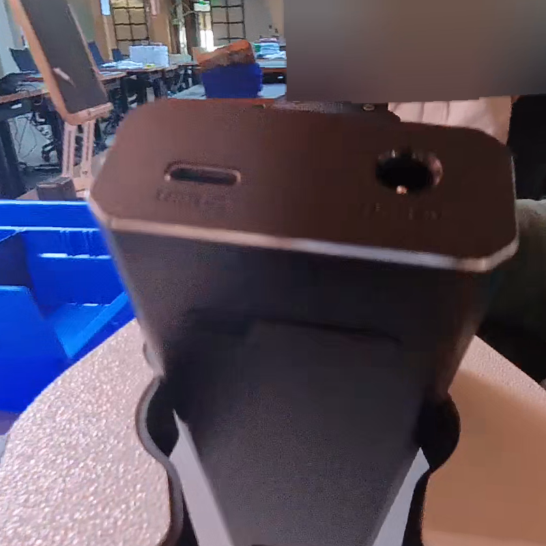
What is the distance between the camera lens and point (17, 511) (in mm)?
74

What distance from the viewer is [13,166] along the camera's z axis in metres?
4.234

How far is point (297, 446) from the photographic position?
103 mm

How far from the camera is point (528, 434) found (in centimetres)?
8.6

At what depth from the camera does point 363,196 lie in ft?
0.218

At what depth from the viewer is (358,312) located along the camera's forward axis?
71mm

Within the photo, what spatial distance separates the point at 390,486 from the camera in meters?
0.109

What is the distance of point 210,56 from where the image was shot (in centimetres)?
273.5
